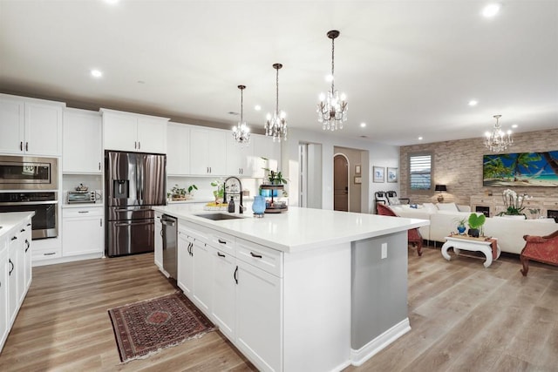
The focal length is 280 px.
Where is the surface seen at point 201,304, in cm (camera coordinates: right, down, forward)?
(-71, 109, 256)

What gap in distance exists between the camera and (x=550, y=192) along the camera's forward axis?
24.5ft

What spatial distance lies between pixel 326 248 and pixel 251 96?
348 cm

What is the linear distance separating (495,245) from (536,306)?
1.70 meters

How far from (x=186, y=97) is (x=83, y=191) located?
2.37 meters

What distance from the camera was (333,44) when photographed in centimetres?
283

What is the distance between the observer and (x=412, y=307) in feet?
9.37

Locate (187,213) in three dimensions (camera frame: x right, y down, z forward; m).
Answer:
(-1.02, 0.31, 3.12)

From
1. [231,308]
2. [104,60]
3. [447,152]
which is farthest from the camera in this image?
[447,152]

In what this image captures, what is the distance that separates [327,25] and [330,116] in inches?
32.4

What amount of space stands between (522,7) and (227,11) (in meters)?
2.40

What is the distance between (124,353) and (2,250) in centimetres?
113

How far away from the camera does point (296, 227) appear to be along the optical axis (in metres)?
2.11

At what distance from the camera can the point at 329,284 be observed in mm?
1823

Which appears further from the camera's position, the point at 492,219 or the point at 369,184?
the point at 369,184

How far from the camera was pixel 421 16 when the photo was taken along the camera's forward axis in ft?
7.91

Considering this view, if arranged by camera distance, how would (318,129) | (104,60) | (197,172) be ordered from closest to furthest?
(104,60)
(197,172)
(318,129)

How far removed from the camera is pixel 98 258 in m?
4.67

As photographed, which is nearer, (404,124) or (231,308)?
(231,308)

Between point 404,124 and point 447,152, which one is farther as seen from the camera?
point 447,152

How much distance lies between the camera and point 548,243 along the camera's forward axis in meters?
3.61

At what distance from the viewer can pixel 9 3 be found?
224 cm

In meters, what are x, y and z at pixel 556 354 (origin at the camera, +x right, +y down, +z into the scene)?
(2.07, 1.25, 2.08)
